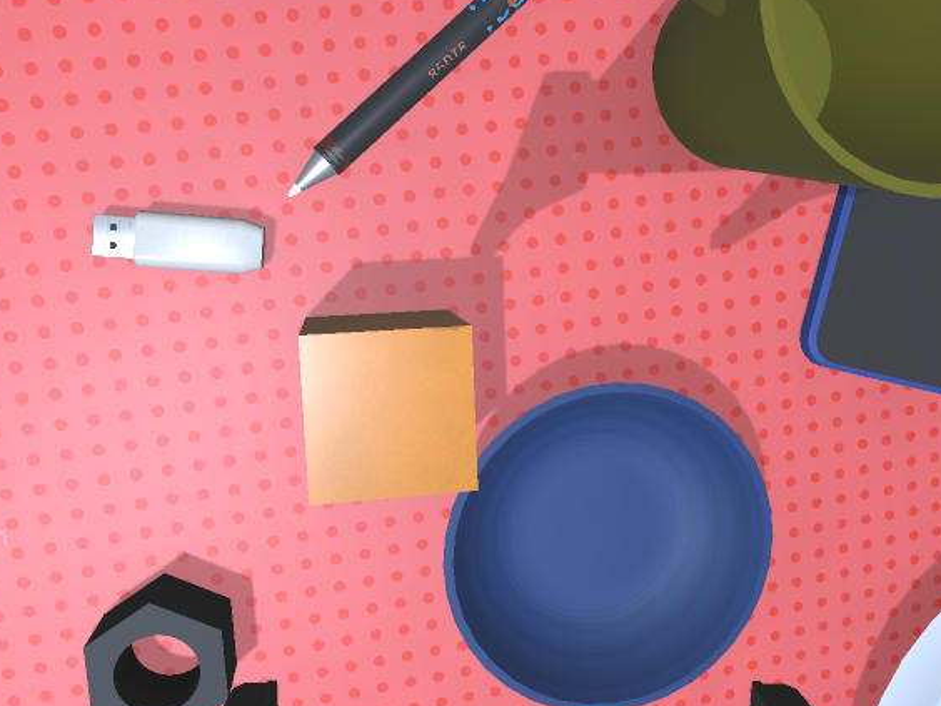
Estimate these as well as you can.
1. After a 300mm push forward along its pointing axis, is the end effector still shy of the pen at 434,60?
No
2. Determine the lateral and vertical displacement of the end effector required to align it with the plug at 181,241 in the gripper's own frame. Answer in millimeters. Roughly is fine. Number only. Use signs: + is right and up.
-85, 47
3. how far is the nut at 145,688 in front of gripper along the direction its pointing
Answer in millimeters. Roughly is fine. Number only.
119
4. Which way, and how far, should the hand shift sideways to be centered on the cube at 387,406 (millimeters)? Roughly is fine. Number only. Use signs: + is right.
-24
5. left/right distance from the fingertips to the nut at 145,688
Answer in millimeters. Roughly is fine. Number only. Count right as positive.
-101
